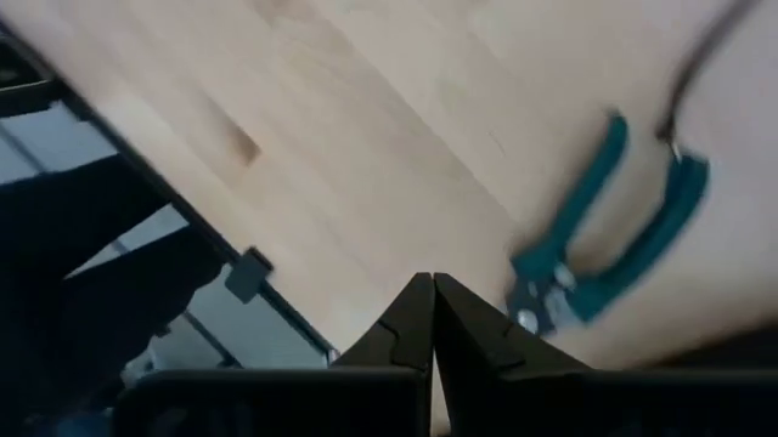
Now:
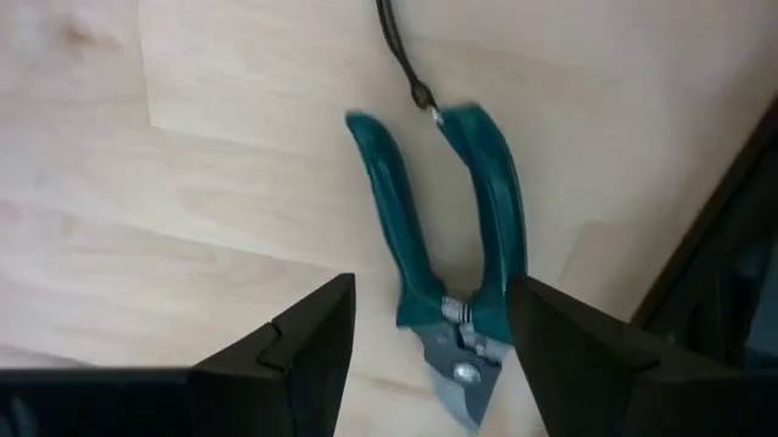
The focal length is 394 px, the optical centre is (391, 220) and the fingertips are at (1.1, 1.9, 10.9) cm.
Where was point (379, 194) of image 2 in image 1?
[582, 176]
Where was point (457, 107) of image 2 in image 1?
[697, 157]
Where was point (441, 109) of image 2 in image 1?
[681, 151]
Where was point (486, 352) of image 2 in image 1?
[555, 317]
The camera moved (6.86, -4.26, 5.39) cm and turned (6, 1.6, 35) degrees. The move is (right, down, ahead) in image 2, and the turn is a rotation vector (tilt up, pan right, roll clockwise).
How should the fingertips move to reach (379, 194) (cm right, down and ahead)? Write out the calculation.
In image 1: (582, 176)
Lens distortion: small
Without the rotation = (582, 176) rotated by (-6, -1.6, -35) degrees = (520, 120)
Disparity in x = 520 - 379 = 141 px
Pixels from centre = 520 - 391 = 129 px
Depth = (focal length × move right - pixels from centre × move ahead) / disparity = (394 × 6.86 - 129 × 5.39) / 141 = (2702.84 - 695.31) / 141 = 2007.53 / 141 = 14.2 cm
Right of the camera = (x - centre x) × depth / focal length = (379 - 391) × 14.2 / 394 = -0.4 cm
Down from the camera = (y - centre y) × depth / focal length = (194 - 220) × 14.2 / 394 = -0.9 cm
Offset = (right, down, depth) - fingertips = (-0.4, -0.9, 14.2) - (1.1, 1.9, 10.9) = (-1.5, -2.8, 3.3) cm
Would closing now pinch that exact spot? no
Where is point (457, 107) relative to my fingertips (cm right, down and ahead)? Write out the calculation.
In image 1: (697, 157)
Lens distortion: small
Without the rotation = (697, 157) rotated by (-6, -1.6, -35) degrees = (596, 45)
Disparity in x = 596 - 457 = 139 px
Pixels from centre = 596 - 391 = 205 px
Depth = (focal length × move right - pixels from centre × move ahead) / disparity = (394 × 6.86 - 205 × 5.39) / 139 = (2702.84 - 1104.95) / 139 = 1597.89 / 139 = 11.5 cm
Right of the camera = (x - centre x) × depth / focal length = (457 - 391) × 11.5 / 394 = 1.9 cm
Down from the camera = (y - centre y) × depth / focal length = (107 - 220) × 11.5 / 394 = -3.3 cm
Offset = (right, down, depth) - fingertips = (1.9, -3.3, 11.5) - (1.1, 1.9, 10.9) = (0.8, -5.2, 0.6) cm
Would closing now pinch that exact spot? no
